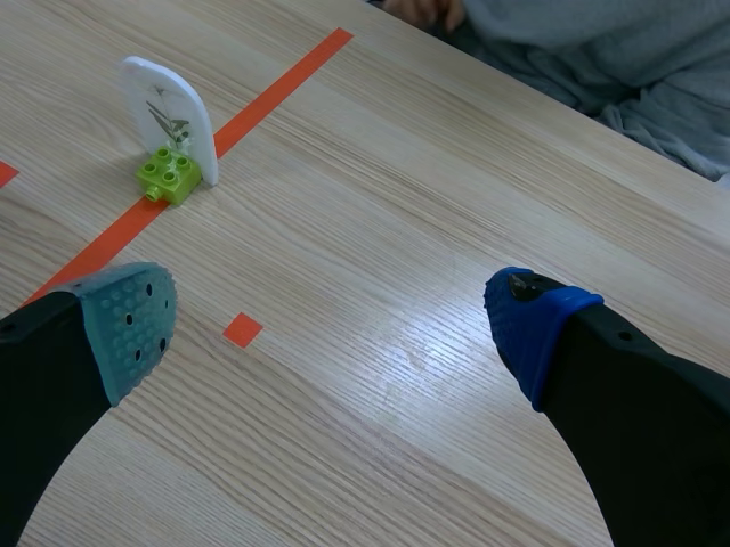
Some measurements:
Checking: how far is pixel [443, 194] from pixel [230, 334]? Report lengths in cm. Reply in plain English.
Straight line: 21.7 cm.
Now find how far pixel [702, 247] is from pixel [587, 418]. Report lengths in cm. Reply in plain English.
About 44.7 cm, straight-line.
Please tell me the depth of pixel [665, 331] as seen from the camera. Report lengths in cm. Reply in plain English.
The camera is 37.5 cm from pixel [665, 331].
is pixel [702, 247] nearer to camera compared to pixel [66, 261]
No
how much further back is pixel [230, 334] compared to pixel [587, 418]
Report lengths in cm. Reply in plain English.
By about 21.9 cm.
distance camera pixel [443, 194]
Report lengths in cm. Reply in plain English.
Its depth is about 39.9 cm.
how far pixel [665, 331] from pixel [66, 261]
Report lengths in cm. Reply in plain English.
Looks like 47.0 cm.
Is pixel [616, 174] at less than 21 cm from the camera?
No
